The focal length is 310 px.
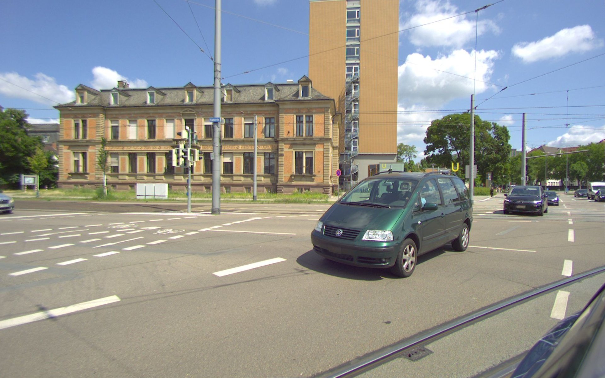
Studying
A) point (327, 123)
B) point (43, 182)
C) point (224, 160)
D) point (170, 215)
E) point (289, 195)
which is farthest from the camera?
point (43, 182)

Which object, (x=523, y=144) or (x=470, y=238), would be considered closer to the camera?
(x=470, y=238)

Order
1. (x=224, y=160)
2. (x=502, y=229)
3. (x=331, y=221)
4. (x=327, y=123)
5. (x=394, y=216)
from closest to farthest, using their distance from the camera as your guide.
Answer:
(x=394, y=216) < (x=331, y=221) < (x=502, y=229) < (x=327, y=123) < (x=224, y=160)

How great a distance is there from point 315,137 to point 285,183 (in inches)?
243

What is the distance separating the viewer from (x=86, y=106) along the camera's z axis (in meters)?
39.9

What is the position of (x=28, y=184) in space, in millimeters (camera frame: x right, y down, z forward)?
(-38052, -113, 44068)

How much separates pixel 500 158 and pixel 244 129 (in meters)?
67.6

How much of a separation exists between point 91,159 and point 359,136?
45.3m

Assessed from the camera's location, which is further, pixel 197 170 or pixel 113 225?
pixel 197 170

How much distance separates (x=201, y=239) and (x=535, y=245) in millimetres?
8516

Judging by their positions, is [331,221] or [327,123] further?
[327,123]

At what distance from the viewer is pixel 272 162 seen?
145ft

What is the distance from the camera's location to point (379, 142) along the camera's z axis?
204 feet

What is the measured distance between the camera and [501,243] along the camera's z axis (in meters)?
7.94

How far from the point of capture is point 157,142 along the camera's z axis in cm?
3976

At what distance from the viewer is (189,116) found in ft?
128

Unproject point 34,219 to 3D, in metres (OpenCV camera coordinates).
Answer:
(-11.05, 1.38, 13.07)

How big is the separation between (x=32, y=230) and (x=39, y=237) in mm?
1923

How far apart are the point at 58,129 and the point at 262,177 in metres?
27.9

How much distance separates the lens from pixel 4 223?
11.8m

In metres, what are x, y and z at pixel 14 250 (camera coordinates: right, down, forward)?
(-6.53, 1.44, 7.19)

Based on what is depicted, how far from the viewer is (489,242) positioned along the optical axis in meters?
8.14

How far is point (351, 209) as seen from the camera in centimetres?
567
